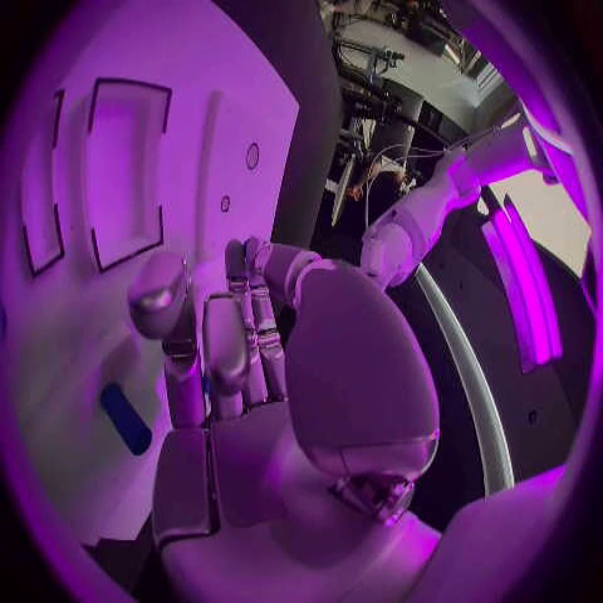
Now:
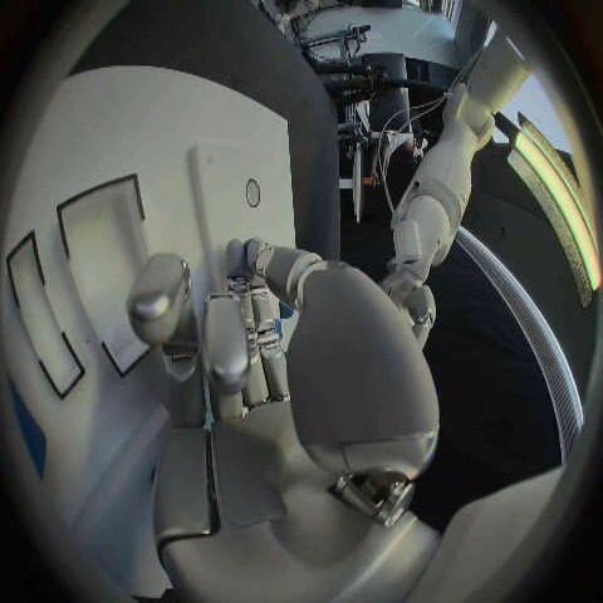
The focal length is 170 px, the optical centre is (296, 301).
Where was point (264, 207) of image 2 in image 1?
[258, 173]
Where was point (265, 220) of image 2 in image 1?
[256, 185]
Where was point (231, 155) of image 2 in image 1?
[246, 114]
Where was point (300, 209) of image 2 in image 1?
[286, 189]
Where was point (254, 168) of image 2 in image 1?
[259, 135]
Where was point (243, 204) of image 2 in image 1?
[242, 162]
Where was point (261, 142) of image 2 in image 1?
[273, 115]
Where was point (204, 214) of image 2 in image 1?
[209, 155]
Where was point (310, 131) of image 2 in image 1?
[315, 124]
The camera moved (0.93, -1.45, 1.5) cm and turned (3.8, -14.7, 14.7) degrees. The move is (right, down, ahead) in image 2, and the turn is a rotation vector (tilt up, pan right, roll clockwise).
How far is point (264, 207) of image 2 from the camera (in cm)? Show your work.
Match in image 1: (258, 173)
Lens distortion: too large to triangulate
Depth: about 17.0 cm
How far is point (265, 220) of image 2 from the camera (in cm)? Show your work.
Match in image 1: (256, 185)
Lens distortion: too large to triangulate
Depth: about 17.5 cm
